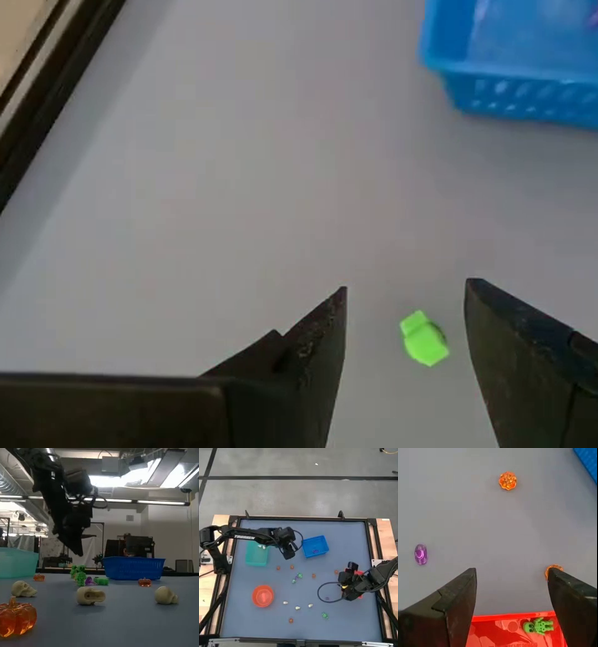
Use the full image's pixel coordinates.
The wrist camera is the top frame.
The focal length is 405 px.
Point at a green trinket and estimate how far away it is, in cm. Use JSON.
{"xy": [423, 339], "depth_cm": 14.9}
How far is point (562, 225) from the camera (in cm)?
16.0
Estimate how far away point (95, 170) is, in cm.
20.0
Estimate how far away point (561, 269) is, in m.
0.16
